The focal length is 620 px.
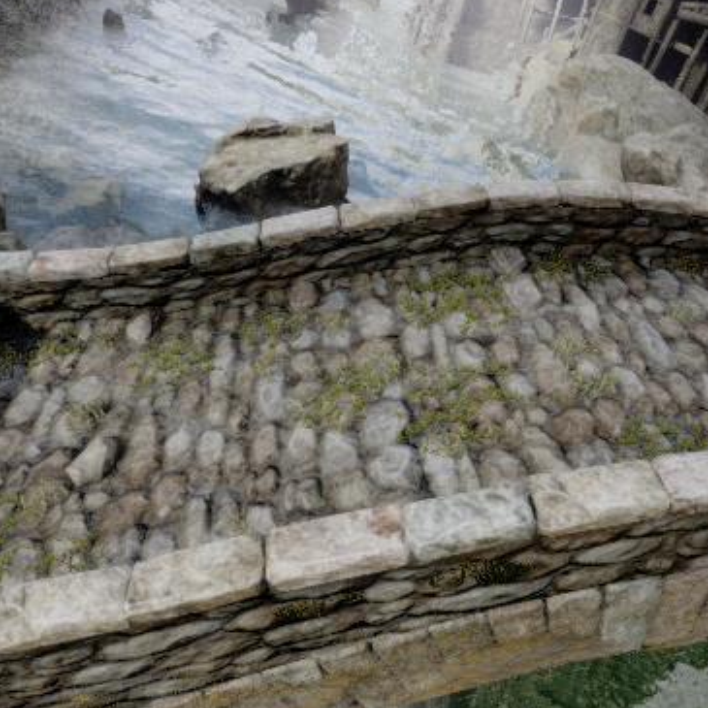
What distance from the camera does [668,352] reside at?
5.12m

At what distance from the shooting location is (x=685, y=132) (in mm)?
21361

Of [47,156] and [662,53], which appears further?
[662,53]

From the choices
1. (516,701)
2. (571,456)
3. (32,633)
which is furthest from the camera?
(516,701)

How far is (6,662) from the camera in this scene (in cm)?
356

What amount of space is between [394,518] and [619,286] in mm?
3979

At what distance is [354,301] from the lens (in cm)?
617

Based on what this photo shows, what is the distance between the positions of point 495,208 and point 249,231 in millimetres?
2364

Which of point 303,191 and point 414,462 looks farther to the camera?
point 303,191

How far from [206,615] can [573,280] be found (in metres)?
4.52

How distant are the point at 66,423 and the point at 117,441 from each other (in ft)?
1.97

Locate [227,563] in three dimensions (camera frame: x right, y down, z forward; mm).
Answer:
(-636, 1110, 3326)

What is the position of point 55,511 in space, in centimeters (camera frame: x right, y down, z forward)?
(-210, 116, 484)

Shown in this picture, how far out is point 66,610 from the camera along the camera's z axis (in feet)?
11.1

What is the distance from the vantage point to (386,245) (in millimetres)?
6288

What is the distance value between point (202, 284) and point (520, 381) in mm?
3337

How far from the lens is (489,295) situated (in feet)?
19.3

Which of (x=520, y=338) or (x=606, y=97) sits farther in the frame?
(x=606, y=97)

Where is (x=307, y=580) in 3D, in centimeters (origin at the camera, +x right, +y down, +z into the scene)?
(-22, 118, 320)

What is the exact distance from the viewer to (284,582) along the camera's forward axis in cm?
320

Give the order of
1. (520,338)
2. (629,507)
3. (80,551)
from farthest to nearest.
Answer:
(520,338) → (80,551) → (629,507)

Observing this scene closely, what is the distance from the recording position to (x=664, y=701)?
22.5 feet

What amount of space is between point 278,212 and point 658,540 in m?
11.5
